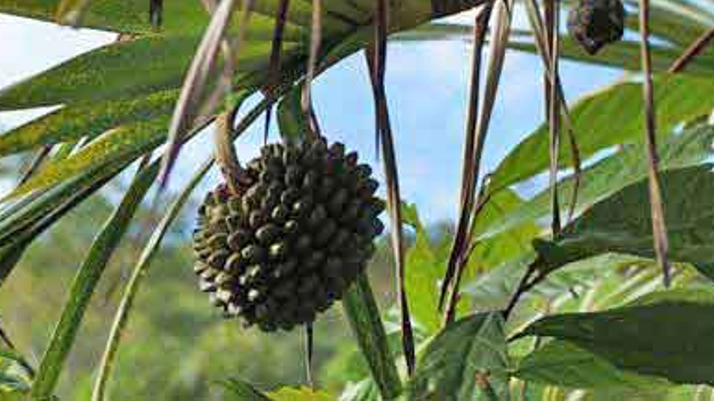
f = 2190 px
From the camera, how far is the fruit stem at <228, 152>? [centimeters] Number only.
170.1
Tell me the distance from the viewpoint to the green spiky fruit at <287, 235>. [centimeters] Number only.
168.1
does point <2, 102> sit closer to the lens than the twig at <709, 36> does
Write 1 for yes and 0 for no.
1
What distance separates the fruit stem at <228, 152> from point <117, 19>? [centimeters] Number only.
13.4
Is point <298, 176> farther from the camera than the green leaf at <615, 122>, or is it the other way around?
green leaf at <615, 122>
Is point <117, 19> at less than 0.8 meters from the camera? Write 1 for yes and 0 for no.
0
